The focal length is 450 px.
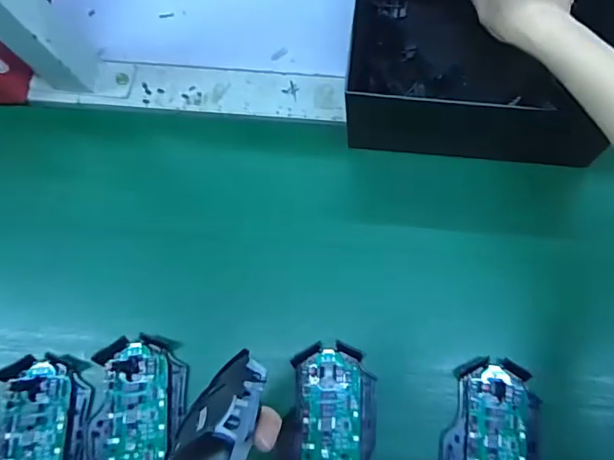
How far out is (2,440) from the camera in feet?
1.28

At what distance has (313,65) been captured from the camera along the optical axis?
1.525ft

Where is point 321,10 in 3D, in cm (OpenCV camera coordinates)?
(2.1, -23.3, 48.3)

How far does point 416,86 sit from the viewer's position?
41.6cm

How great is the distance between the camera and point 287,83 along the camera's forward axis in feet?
1.52

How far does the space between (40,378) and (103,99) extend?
0.870 ft

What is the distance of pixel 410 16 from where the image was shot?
0.46m

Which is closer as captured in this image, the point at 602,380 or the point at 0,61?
the point at 602,380

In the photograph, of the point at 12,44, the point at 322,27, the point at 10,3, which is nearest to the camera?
the point at 10,3

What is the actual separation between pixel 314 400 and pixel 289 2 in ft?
1.33

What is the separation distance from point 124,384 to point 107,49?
1.095ft

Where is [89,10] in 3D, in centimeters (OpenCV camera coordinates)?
(-22.5, -23.4, 52.2)

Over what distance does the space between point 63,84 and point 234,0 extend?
194 mm

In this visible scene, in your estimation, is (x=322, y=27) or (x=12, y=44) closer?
(x=12, y=44)

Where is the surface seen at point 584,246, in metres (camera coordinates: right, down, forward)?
(0.285, 0.017, 0.422)

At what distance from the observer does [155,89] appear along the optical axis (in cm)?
48.0

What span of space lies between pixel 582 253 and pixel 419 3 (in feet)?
1.01

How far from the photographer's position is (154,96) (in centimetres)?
47.8

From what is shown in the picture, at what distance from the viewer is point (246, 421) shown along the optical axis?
0.28 m

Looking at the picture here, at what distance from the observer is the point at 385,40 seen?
0.46 meters

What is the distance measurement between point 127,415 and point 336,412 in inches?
6.49

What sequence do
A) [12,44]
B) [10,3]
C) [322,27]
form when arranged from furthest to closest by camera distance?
[322,27]
[12,44]
[10,3]
